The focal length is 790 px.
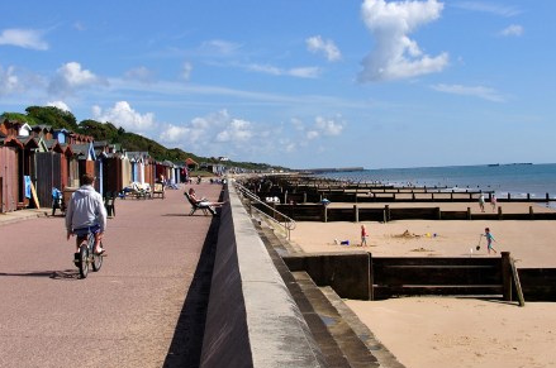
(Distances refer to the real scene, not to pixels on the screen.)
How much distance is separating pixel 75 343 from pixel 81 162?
1344 inches

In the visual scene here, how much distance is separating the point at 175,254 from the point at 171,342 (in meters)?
7.67

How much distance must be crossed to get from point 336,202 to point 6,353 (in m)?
54.0

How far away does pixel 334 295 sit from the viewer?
504 inches

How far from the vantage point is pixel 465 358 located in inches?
433

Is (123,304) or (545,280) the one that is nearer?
(123,304)

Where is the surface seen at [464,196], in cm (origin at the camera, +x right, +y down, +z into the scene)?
(1664, 112, 7125)

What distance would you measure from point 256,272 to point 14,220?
59.8 ft

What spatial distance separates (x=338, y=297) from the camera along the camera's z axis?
13189 mm

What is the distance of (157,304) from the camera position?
30.3 feet

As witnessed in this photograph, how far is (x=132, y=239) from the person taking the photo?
18034 millimetres

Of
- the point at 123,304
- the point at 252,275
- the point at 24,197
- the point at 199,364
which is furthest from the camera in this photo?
the point at 24,197

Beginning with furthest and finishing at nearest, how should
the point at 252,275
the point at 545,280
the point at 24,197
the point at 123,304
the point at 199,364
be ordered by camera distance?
the point at 24,197 > the point at 545,280 > the point at 123,304 > the point at 252,275 > the point at 199,364

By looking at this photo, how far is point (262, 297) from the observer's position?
625cm

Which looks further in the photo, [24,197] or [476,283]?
[24,197]

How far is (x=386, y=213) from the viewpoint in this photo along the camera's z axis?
43909mm

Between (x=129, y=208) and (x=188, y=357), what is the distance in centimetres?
2822

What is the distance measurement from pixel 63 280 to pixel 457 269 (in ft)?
27.8

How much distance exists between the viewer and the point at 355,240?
99.9ft

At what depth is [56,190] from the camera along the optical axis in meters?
29.8

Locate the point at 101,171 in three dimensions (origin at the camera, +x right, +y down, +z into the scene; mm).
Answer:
(-10005, -718, 44645)

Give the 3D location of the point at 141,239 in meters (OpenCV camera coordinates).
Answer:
(-3.13, 1.27, 18.02)
